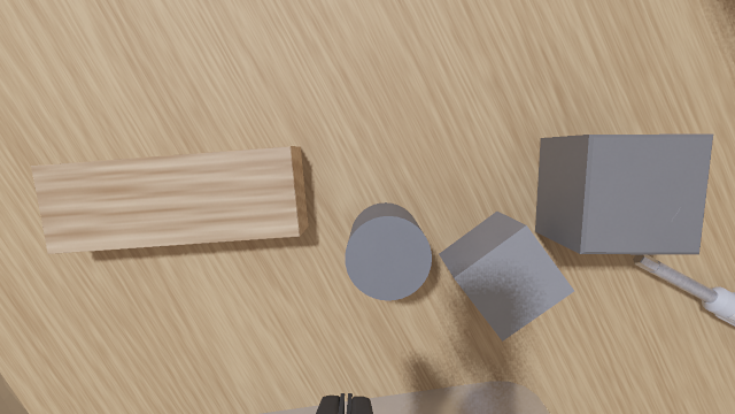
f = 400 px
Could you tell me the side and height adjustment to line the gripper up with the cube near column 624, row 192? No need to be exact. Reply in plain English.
11 cm to the right and 4 cm up in the tool frame.
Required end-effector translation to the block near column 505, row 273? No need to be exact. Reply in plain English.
7 cm to the right, 0 cm up and 8 cm forward.
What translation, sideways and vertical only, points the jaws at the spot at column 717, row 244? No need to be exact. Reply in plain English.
You'd go 20 cm to the right and 1 cm up.
